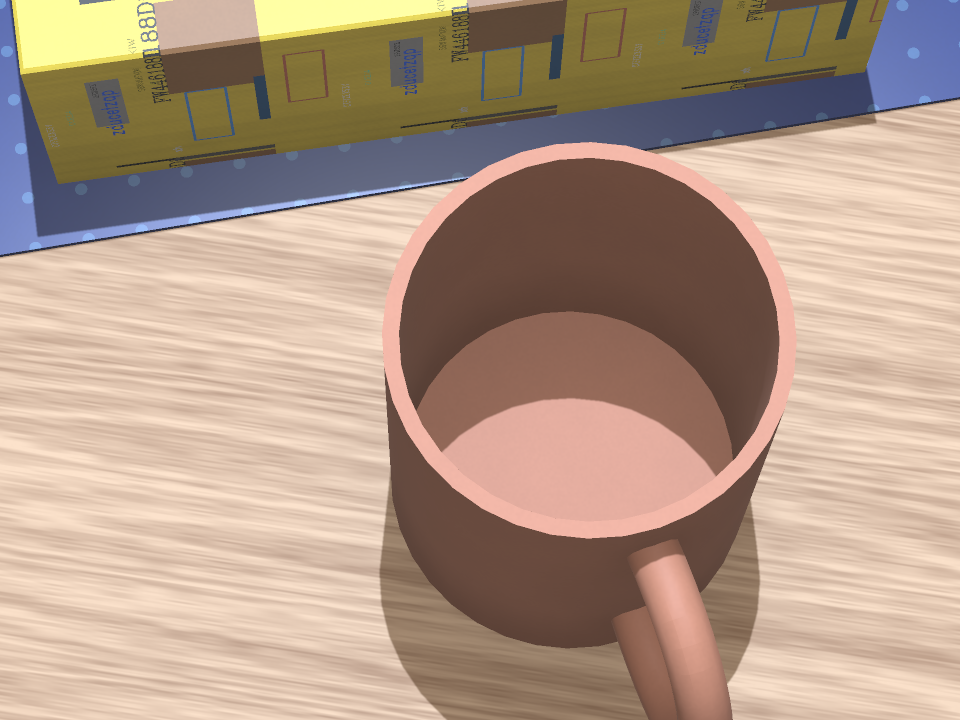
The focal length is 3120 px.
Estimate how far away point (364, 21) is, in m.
0.598
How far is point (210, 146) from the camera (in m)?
0.646
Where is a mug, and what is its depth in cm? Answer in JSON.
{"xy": [587, 404], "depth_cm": 63.9}
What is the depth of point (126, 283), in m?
0.650
